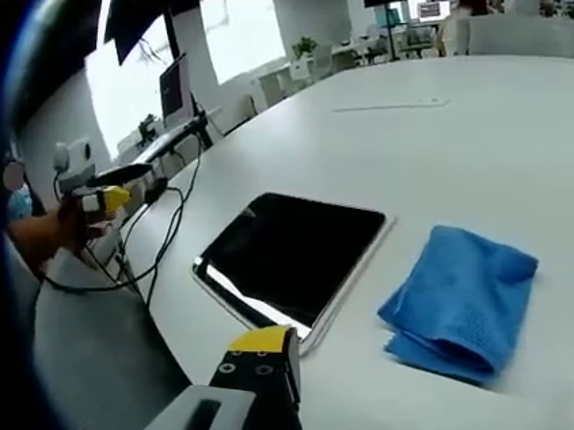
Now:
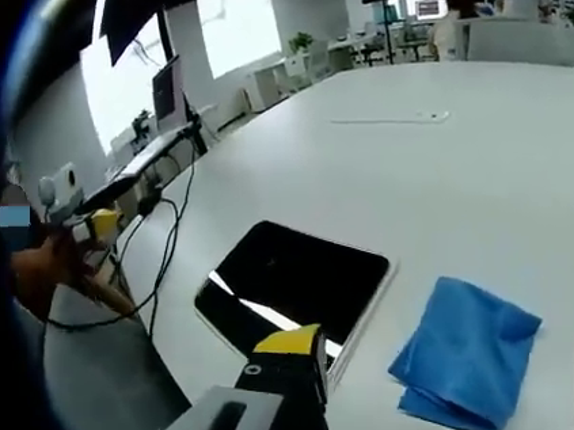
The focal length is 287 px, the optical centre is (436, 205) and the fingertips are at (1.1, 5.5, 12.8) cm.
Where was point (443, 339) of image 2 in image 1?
[436, 285]
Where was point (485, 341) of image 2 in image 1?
[482, 284]
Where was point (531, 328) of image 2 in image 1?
[528, 271]
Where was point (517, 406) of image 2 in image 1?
[516, 347]
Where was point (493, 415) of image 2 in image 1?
[489, 356]
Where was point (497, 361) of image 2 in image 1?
[494, 303]
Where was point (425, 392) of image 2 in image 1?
[415, 336]
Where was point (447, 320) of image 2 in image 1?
[441, 266]
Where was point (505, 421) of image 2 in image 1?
[503, 362]
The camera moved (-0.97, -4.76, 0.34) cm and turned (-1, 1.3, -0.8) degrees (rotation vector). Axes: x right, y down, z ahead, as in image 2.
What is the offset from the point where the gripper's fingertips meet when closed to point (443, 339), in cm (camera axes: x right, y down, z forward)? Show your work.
Match in image 1: (436, 285)
Lens distortion: too large to triangulate
Estimated depth ~ 18.9 cm
Right of the camera ~ 0.5 cm
Down from the camera ~ 9.6 cm
From the fingertips = (right, down, depth) - fingertips = (0.5, 9.6, 18.9) - (1.1, 5.5, 12.8) = (-0.6, 4.1, 6.1) cm
Would the fingertips close on that exact spot? no
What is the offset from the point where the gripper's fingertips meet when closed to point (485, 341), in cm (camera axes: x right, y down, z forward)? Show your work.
Match in image 1: (482, 284)
Lens distortion: too large to triangulate
Estimated depth ~ 18.2 cm
Right of the camera ~ 3.5 cm
Down from the camera ~ 9.4 cm
From the fingertips = (right, down, depth) - fingertips = (3.5, 9.4, 18.2) - (1.1, 5.5, 12.8) = (2.4, 3.9, 5.4) cm
Would the fingertips close on that exact spot? no
